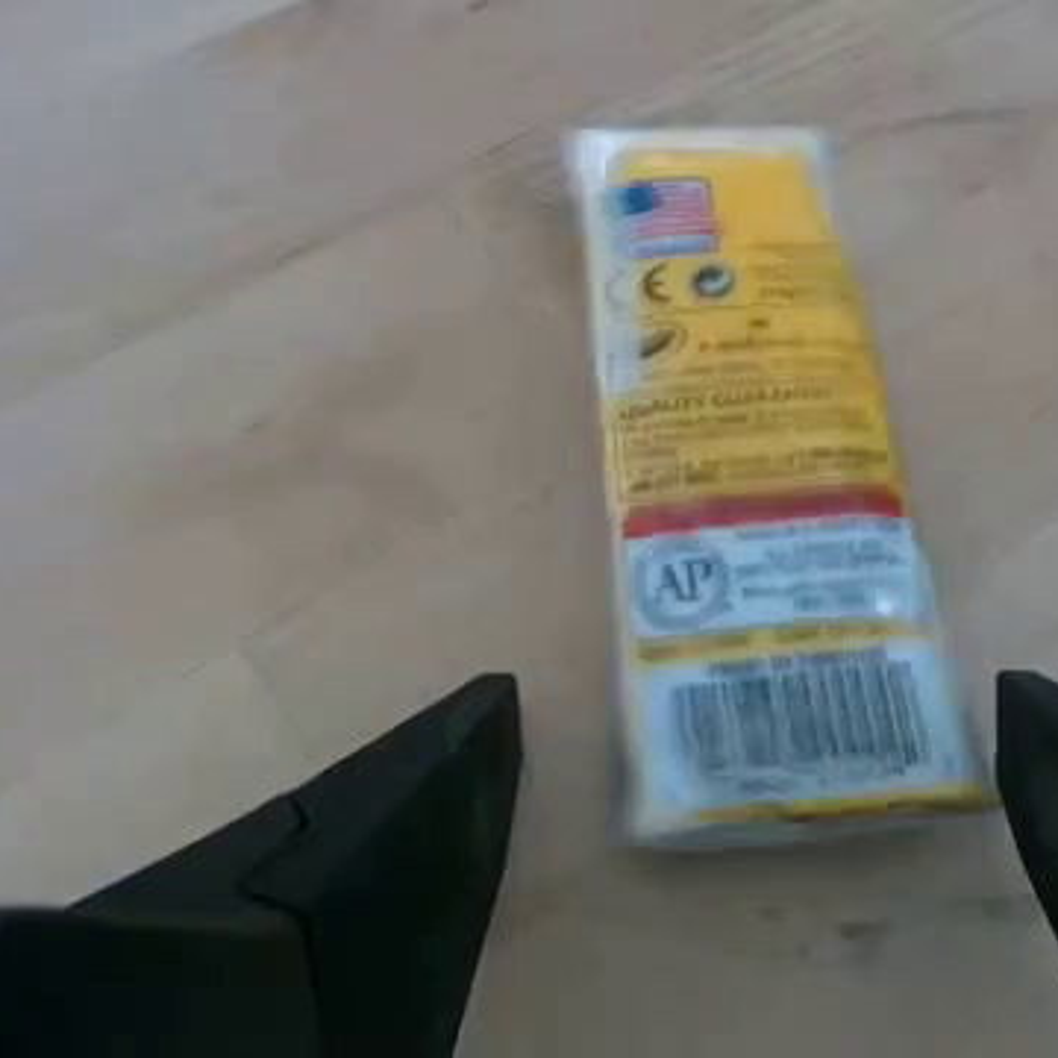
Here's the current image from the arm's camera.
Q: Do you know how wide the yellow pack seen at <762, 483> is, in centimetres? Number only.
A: 3.2
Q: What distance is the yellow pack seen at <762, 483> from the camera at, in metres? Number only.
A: 0.101
